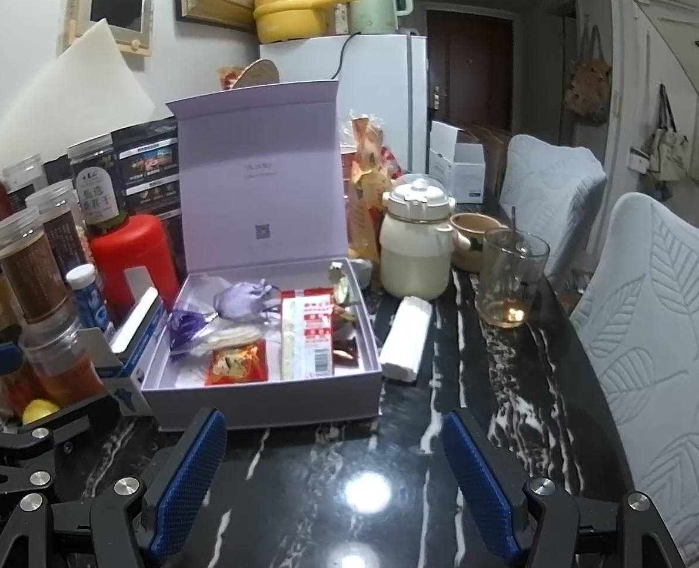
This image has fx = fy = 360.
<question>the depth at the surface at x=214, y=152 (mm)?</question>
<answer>447</answer>
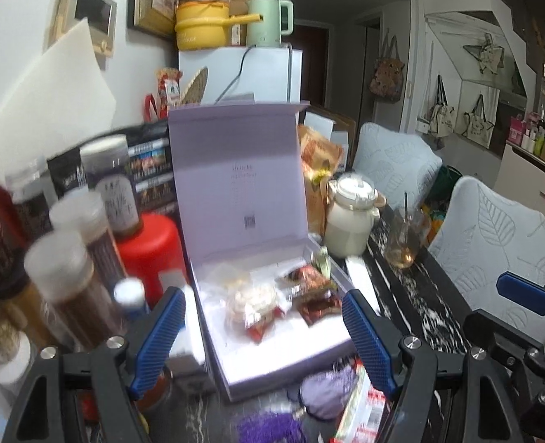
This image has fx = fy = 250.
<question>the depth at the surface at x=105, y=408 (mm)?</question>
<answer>42</answer>
